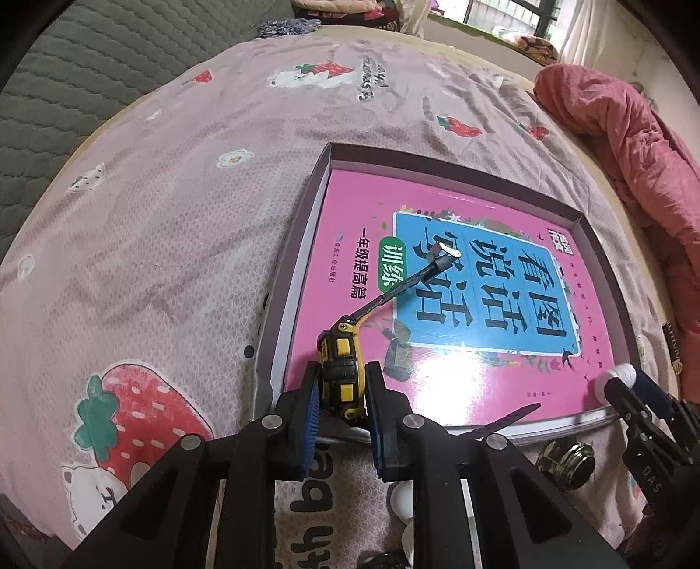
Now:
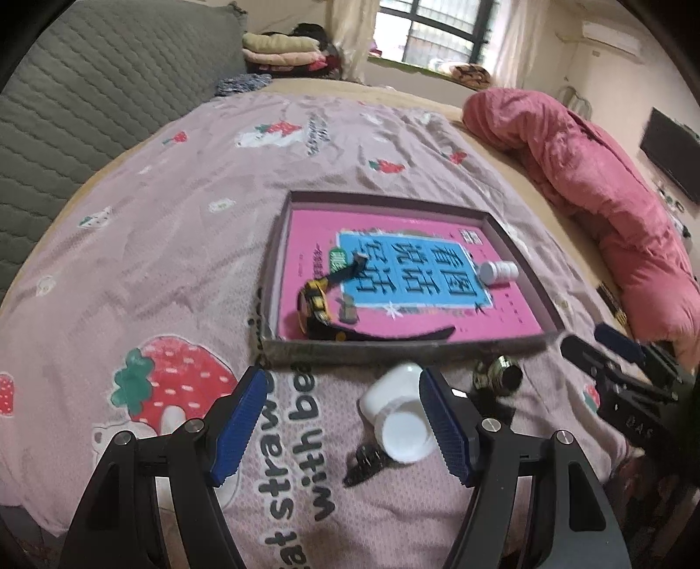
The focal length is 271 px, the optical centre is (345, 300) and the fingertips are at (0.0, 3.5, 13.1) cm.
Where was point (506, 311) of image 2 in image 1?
[592, 364]
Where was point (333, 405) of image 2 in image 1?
[354, 495]
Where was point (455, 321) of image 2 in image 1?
[539, 377]
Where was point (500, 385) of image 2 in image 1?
[570, 477]
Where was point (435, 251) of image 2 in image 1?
[523, 260]
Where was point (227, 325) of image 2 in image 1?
[215, 353]
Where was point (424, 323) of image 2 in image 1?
[503, 381]
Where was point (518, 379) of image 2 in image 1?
[590, 472]
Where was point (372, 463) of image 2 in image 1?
out of view
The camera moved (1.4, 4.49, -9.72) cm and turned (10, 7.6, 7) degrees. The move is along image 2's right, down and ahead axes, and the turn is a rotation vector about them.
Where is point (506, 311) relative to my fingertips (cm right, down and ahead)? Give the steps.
Match in image 1: (592, 364)
Lens distortion: too large to triangulate
Estimated depth ≈ 26.9 cm
Right of the camera ≈ 18.4 cm
Down from the camera ≈ 1.3 cm
From the fingertips = (right, down, depth) - fingertips = (18.4, 1.3, 26.9) - (0.0, 3.5, 13.1) = (18.4, -2.2, 13.8) cm
Would closing now pinch that exact spot? no
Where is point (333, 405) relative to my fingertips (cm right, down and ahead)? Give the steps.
Match in image 1: (354, 495)
Lens distortion: too large to triangulate
Estimated depth ≈ 19.7 cm
Right of the camera ≈ -1.0 cm
Down from the camera ≈ 8.0 cm
From the fingertips = (right, down, depth) - fingertips = (-1.0, 8.0, 19.7) - (0.0, 3.5, 13.1) = (-1.0, 4.5, 6.6) cm
Would closing now pinch that exact spot? no
